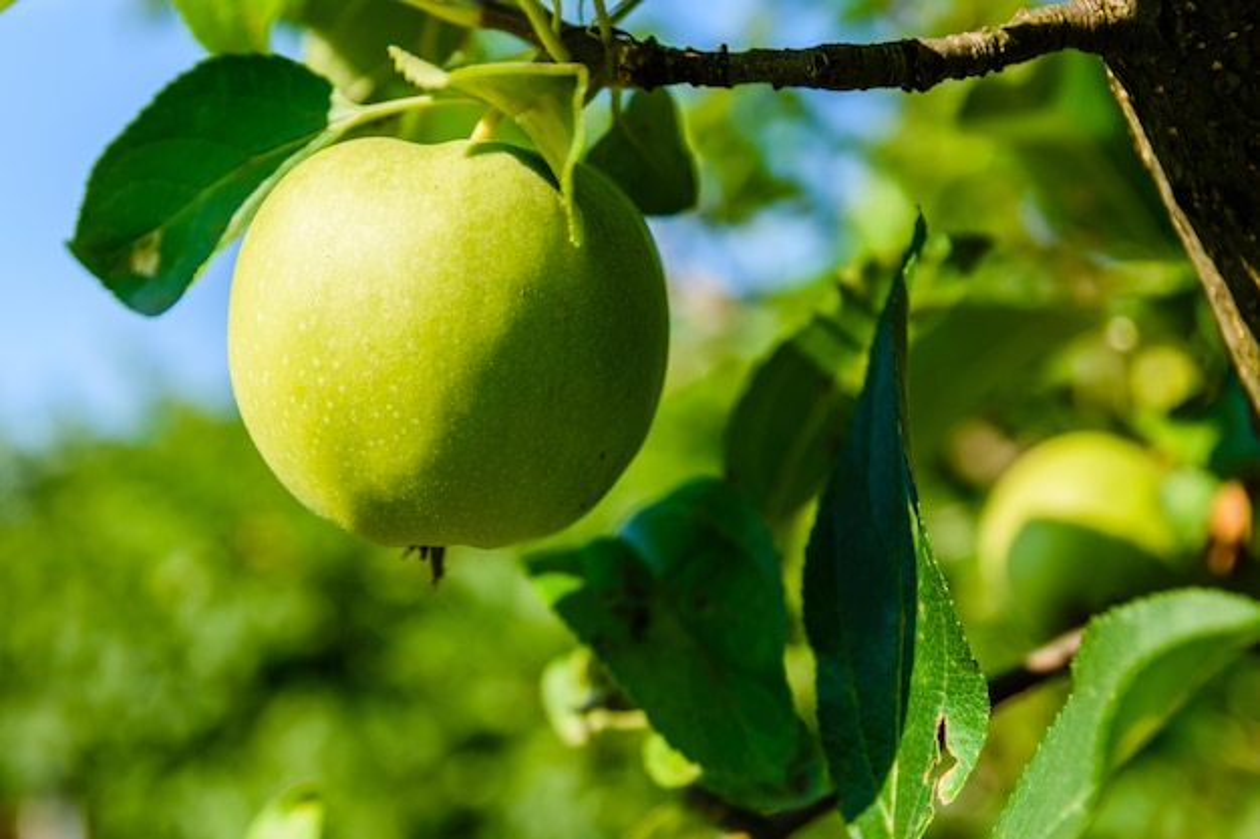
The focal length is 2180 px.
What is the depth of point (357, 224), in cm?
34.7
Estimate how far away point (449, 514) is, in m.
0.362
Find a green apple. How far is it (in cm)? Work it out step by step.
Pixel: (445, 343)
Edges: (232, 290), (659, 391)
Size in pixels = √((659 - 232)² + (391 - 290)²) = 439 px
Actual size ≈ 7.1 cm
Depth = focal length · actual size / size in pixels = 2180 · 7.1 / 439 = 35.3 cm
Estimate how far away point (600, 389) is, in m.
0.355
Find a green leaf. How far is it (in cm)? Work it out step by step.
Pixel: (695, 638)
Edges: (631, 522), (788, 803)
Size in pixels = √((788 - 631)² + (803 - 522)²) = 322 px
Actual size ≈ 6.5 cm
Depth = focal length · actual size / size in pixels = 2180 · 6.5 / 322 = 44.0 cm
